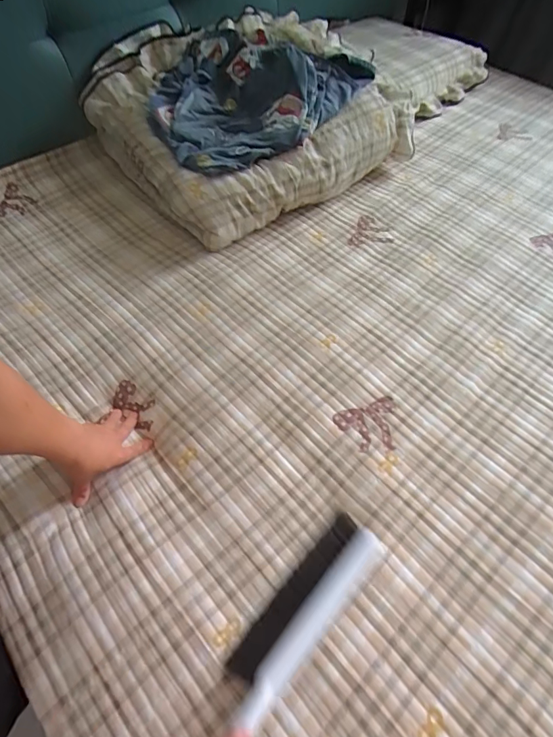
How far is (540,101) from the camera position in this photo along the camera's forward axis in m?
1.152

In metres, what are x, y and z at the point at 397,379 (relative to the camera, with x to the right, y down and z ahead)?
(0.190, 0.018, 0.654)

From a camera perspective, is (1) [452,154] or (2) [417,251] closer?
(2) [417,251]

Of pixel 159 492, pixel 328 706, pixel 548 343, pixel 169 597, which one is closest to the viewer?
pixel 328 706

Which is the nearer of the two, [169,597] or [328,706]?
[328,706]

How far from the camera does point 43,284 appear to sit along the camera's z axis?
0.762 meters

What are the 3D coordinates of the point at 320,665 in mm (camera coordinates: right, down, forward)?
(47, 322, 449)

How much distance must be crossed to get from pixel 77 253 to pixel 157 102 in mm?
372

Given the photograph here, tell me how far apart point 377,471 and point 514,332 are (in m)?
0.362

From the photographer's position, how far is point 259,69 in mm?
916

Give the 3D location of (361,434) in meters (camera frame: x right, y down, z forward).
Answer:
(0.124, 0.097, 0.606)

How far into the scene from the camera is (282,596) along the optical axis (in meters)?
0.500

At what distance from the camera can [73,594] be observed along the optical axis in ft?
1.612

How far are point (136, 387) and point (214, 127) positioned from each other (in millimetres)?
587

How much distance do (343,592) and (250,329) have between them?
41.8cm

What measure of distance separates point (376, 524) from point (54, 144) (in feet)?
3.400

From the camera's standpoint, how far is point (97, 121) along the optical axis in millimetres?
933

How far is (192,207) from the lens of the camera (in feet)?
2.539

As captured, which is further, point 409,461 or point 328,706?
point 409,461

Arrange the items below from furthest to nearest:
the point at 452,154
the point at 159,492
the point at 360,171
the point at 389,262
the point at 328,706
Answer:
the point at 452,154 → the point at 360,171 → the point at 389,262 → the point at 159,492 → the point at 328,706

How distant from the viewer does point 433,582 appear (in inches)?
19.71

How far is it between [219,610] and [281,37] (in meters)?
1.130

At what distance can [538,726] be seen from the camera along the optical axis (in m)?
0.424
